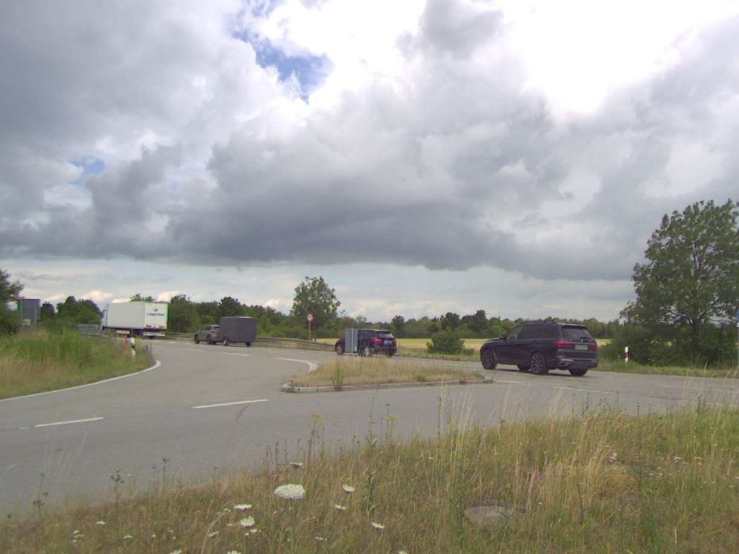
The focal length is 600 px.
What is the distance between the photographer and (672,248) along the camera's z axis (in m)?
31.5

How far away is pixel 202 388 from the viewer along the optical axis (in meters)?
12.9

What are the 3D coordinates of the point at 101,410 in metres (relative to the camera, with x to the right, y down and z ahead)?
(-4.41, 2.13, 9.83)

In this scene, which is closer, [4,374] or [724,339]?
[4,374]

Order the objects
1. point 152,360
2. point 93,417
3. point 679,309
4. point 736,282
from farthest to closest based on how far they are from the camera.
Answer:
point 679,309 > point 736,282 > point 152,360 > point 93,417

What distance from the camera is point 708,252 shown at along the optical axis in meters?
30.1

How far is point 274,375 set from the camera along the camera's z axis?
15731mm

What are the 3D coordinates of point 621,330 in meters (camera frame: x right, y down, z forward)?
(14.34, 2.95, 33.63)

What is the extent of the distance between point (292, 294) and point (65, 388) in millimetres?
44578

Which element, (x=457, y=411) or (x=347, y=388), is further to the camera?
(x=347, y=388)

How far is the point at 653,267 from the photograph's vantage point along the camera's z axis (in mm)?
32704

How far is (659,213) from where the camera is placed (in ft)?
109

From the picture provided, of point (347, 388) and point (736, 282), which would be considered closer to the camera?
point (347, 388)

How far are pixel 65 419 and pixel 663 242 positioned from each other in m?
30.3

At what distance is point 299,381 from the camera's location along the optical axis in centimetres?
1317

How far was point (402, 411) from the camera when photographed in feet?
31.6

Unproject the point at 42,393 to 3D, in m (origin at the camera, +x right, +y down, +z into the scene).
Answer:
(-6.86, 2.35, 12.56)

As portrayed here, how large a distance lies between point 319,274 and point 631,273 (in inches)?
1227

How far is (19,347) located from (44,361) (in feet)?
5.76

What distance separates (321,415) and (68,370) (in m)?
12.8

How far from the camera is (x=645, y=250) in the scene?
31.8 meters

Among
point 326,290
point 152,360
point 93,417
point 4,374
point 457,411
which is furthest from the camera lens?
point 326,290

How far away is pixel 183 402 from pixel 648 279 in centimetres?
2741
